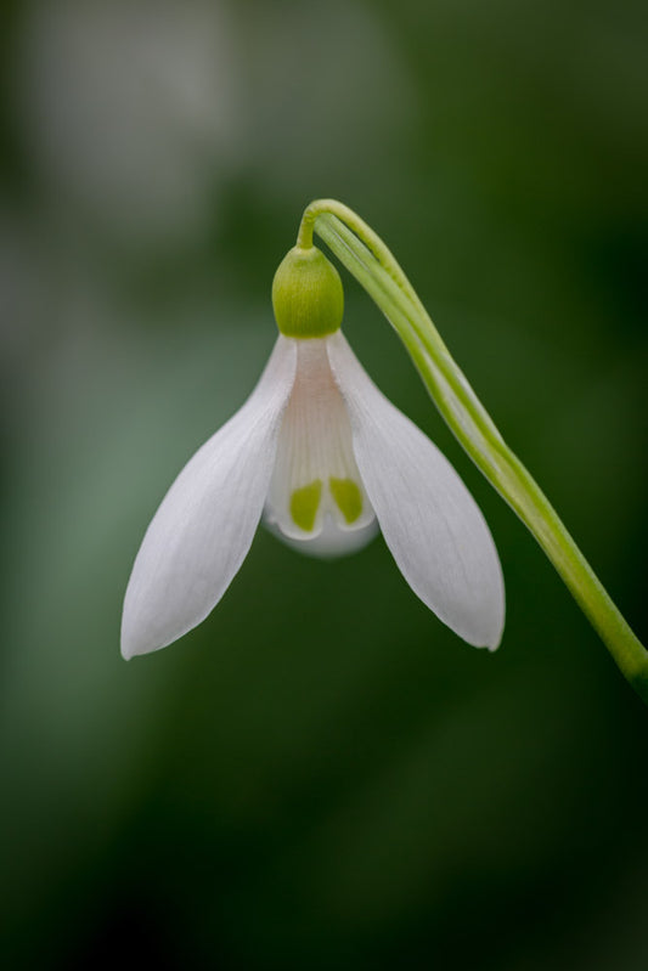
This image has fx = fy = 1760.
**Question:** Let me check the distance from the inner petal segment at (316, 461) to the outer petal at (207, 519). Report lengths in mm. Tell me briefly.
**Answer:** I get 14 millimetres.

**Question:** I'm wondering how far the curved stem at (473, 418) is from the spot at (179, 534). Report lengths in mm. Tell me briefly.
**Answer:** Somewhere around 19 millimetres.

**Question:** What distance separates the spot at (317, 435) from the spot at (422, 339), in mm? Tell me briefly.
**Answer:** About 14 millimetres, straight-line.

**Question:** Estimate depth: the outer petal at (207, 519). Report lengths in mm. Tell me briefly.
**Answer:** Maybe 107 millimetres.

